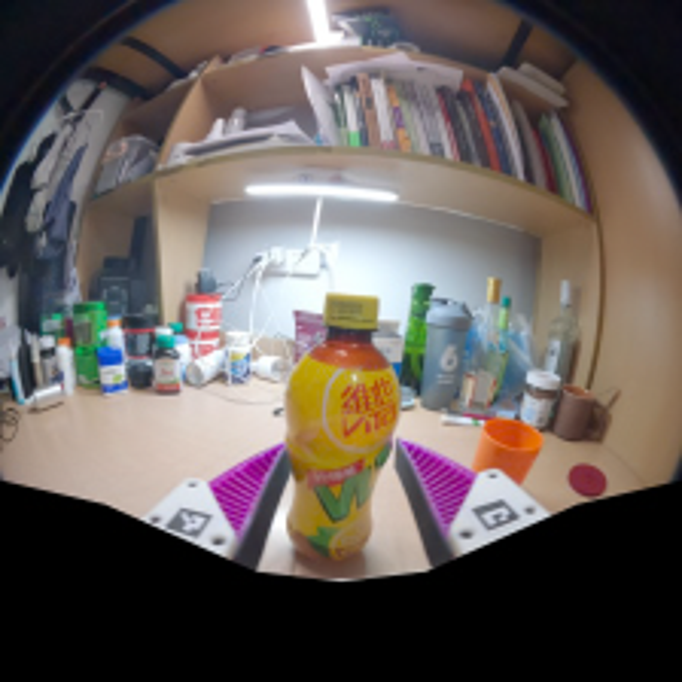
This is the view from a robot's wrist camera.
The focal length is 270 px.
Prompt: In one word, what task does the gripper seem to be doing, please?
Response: Grasping

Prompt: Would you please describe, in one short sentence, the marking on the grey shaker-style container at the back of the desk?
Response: It has a light-coloured number 6 on its side.

Prompt: What's the depth of the dark cap seen at (141, 321) in this frame (millimeters)?
Response: ~481 mm

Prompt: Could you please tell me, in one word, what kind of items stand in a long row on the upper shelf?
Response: Books

